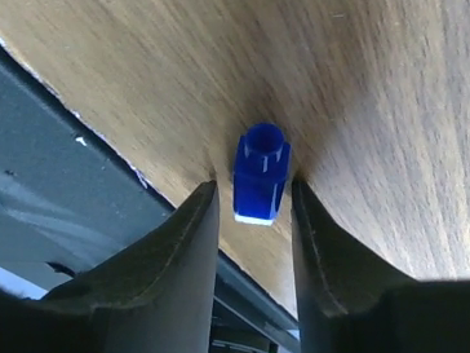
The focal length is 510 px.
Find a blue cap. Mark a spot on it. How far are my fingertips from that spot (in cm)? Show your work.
Where the fingertips would meet: at (253, 194), depth ≈ 14.9 cm
Blue cap: at (264, 150), depth ≈ 12.2 cm
Ahead = object depth - fingertip depth = 12.2 - 14.9 = -2.7 cm
Right of the fingertips ≈ 0.4 cm
Down from the fingertips ≈ -1.4 cm
Straight-line distance = √(ahead² + right² + down²) = √((-2.7)² + 0.4² + (-1.4)²) = 3.1 cm
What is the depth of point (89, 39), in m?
0.106
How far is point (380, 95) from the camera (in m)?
0.108
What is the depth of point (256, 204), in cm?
13.5
